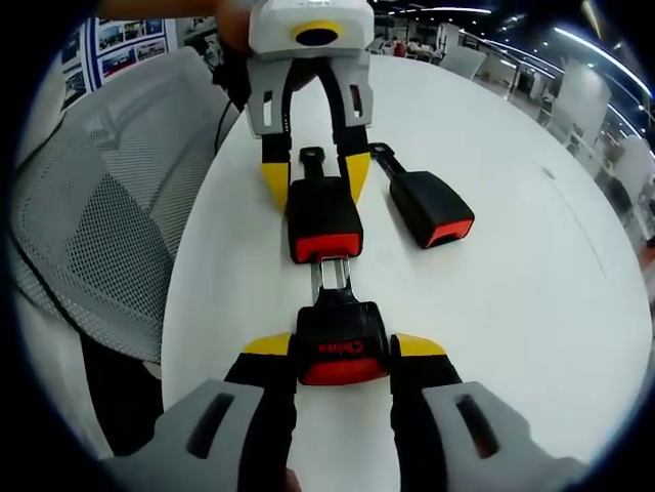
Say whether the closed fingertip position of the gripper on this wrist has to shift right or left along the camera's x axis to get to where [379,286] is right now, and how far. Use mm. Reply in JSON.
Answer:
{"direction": "right", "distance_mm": 28}

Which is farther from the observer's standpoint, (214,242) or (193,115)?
(193,115)

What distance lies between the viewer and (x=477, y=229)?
0.183 m

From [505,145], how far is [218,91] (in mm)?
564

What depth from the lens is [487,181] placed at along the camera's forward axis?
236mm

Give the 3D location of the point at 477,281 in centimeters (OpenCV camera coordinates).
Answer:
(11.8, 2.9, 14.9)

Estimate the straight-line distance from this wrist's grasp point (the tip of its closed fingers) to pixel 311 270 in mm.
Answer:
56

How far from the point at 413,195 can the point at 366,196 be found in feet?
0.169

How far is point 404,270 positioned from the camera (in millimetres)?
155

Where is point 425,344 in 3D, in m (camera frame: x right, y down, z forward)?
(0.042, 0.046, 0.087)

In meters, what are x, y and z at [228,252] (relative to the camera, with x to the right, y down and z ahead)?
(-0.084, 0.006, 0.160)

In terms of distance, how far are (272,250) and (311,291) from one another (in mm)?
46

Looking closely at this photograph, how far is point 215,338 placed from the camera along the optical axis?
11.9 centimetres

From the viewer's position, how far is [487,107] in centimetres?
43.8

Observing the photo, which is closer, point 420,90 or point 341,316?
point 341,316

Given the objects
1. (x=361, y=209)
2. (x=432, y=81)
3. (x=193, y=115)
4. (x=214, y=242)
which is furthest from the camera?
(x=432, y=81)

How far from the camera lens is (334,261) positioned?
0.147m

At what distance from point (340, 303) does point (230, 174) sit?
195 mm

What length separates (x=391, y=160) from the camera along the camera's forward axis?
21.7cm

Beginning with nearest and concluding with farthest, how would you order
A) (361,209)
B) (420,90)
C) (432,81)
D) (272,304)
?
(272,304), (361,209), (420,90), (432,81)

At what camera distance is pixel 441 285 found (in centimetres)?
14.7

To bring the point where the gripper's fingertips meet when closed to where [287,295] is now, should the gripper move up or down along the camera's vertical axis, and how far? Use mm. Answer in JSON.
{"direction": "up", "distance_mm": 28}

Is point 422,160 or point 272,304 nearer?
point 272,304

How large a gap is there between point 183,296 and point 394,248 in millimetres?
169

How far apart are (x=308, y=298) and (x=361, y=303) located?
3.7 cm

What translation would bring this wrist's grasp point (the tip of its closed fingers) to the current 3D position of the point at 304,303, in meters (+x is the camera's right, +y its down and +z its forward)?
(-0.023, -0.024, 0.013)

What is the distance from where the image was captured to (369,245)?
16.8 centimetres
